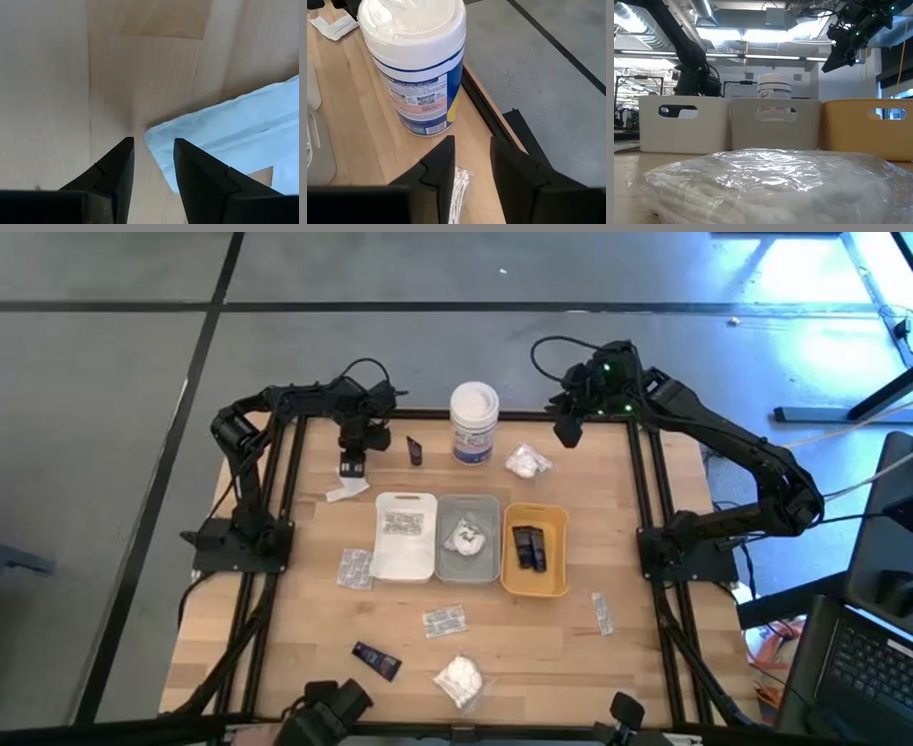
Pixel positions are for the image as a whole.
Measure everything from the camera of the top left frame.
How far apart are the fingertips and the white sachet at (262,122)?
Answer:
0.06 meters.
